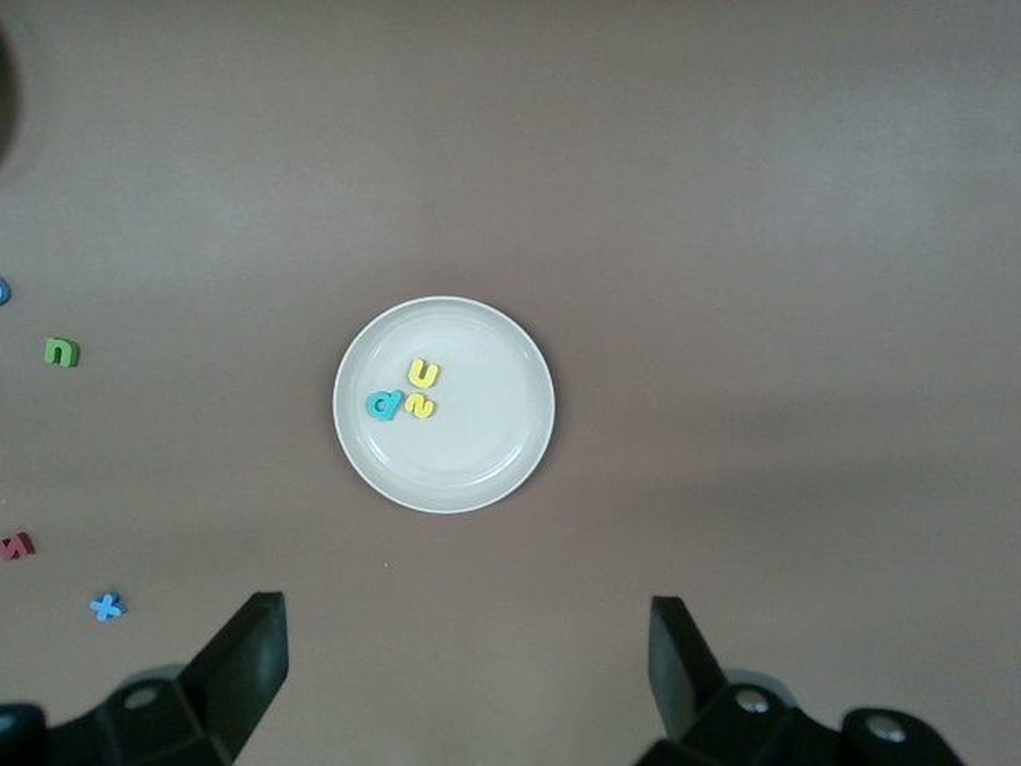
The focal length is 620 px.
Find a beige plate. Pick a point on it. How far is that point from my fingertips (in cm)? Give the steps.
Where the fingertips would meet: at (473, 610), depth ≈ 16.4 cm
Beige plate: at (480, 473), depth ≈ 58.2 cm
Ahead = object depth − fingertip depth = 58.2 − 16.4 = 41.8 cm
Right of the fingertips ≈ -2.1 cm
Down from the fingertips ≈ 2.3 cm
Distance = √(ahead² + right² + down²) = √(41.8² + (-2.1)² + 2.3²) = 41.9 cm
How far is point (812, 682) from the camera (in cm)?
62.6
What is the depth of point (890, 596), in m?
0.61
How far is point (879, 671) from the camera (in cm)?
62.4
